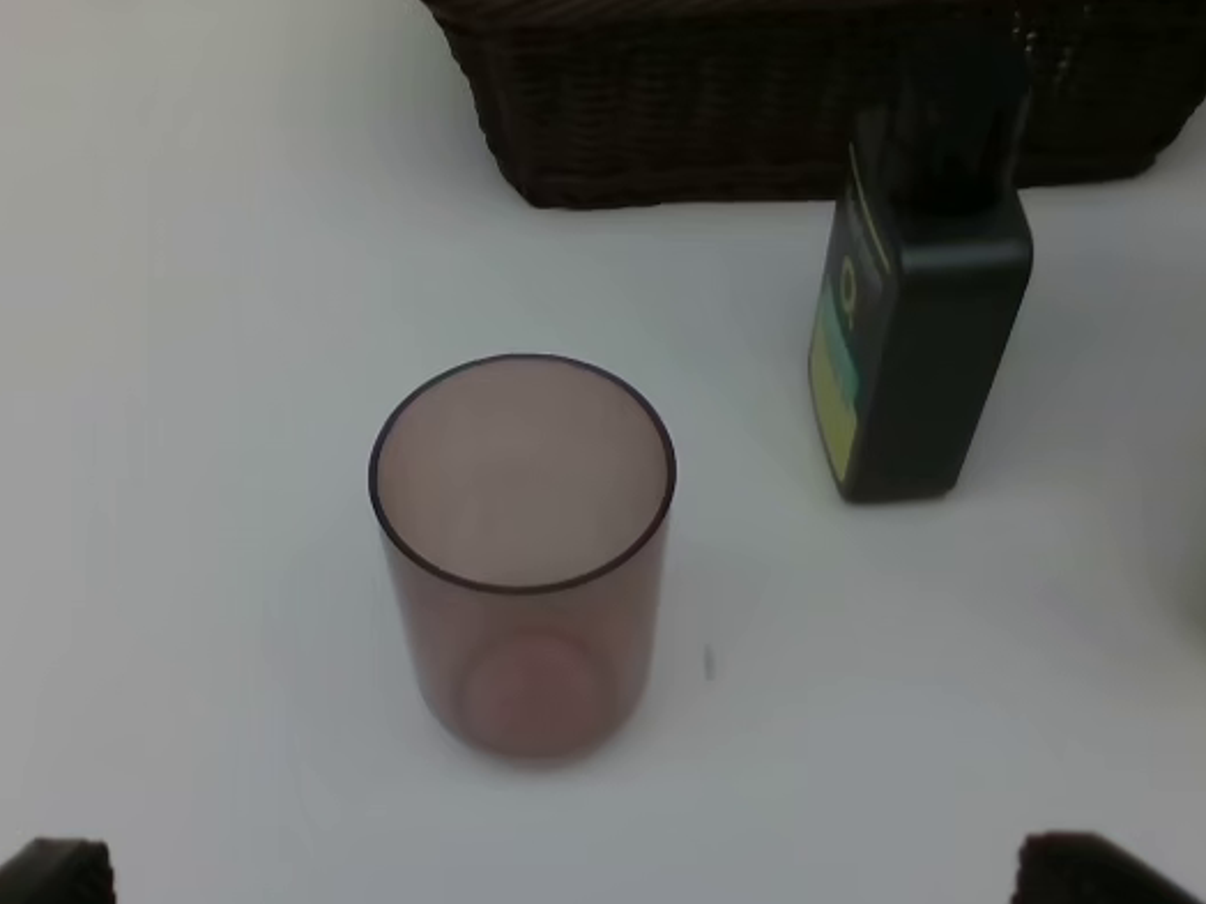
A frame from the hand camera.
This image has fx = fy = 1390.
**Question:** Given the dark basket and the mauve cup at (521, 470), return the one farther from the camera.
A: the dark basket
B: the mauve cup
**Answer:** A: the dark basket

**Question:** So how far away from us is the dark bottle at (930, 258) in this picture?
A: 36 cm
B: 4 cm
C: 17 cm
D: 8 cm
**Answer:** A: 36 cm

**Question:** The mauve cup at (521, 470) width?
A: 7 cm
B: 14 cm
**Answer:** A: 7 cm

